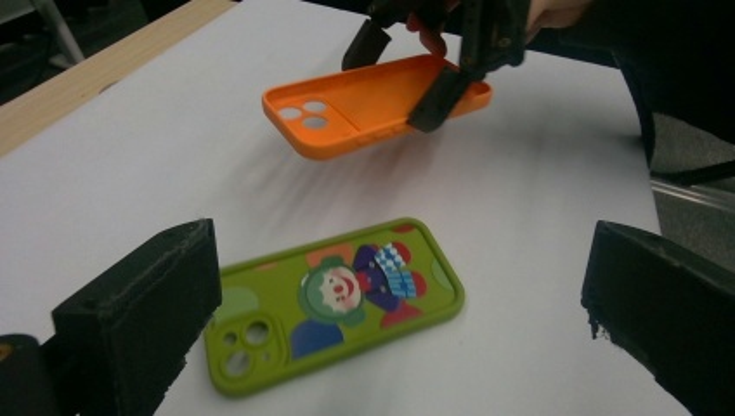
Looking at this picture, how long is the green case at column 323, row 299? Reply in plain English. 14.9 centimetres or so.
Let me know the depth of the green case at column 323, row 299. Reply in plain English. Depth: 22.3 centimetres.
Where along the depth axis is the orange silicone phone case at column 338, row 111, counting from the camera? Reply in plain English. I'd estimate 25.0 centimetres.
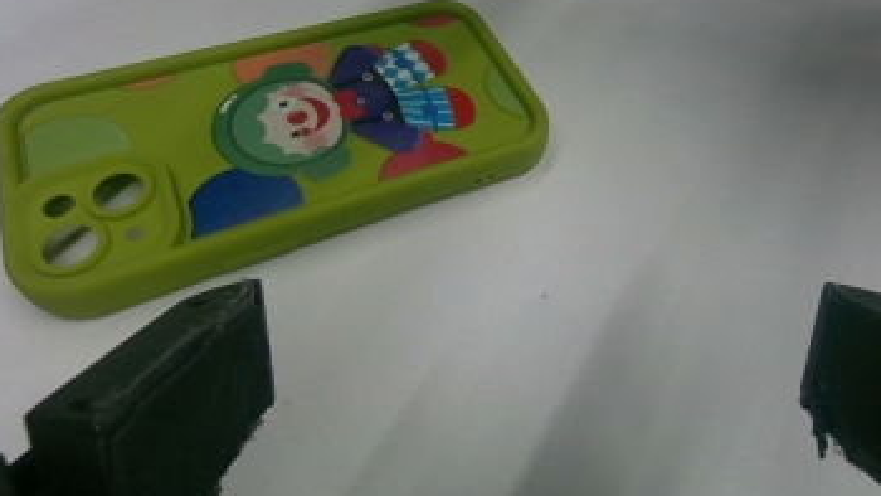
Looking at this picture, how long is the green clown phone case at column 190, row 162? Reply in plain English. 15.0 centimetres or so.
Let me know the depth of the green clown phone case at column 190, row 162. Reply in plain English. Depth: 15.3 centimetres.
